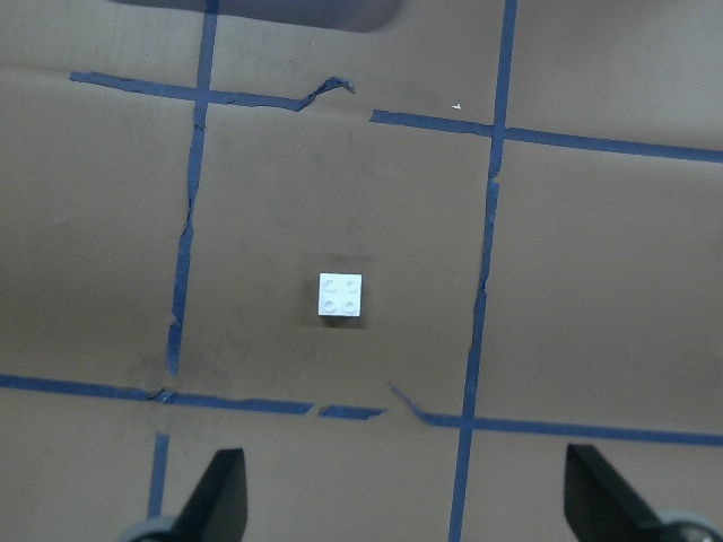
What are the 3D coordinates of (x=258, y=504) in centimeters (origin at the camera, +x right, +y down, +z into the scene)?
(-8.6, 18.6, 41.0)

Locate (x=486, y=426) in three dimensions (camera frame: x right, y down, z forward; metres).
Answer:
(0.096, 0.129, 0.424)

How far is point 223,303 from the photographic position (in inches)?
16.15

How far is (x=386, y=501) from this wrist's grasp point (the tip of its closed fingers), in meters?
0.287

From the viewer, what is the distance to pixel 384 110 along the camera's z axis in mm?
422

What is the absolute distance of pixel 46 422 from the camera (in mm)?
399

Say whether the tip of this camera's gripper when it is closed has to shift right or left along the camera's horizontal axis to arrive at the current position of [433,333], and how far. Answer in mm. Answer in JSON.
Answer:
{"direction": "right", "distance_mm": 42}

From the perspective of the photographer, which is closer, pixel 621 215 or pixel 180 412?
pixel 180 412

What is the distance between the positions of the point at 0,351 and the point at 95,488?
12.8 cm

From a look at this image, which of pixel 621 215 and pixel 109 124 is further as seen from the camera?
pixel 621 215

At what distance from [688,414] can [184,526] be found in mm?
453

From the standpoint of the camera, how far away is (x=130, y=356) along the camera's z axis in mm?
404

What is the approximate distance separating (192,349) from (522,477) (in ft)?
0.933

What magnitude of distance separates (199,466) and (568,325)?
1.038 ft

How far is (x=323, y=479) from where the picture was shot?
1.357 feet

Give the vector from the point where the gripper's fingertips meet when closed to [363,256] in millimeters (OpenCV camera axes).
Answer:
(-15, -69, 259)

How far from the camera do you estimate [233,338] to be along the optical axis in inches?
16.15

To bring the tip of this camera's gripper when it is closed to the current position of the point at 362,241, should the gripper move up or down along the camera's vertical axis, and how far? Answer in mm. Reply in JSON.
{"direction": "up", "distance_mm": 81}

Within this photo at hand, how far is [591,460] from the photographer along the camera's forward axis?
0.133 meters

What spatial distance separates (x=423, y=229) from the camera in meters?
0.422

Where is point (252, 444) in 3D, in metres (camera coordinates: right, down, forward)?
(-0.091, 0.139, 0.410)

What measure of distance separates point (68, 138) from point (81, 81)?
4.5 centimetres

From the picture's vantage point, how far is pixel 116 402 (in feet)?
1.322

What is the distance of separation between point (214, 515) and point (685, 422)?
44.6 centimetres
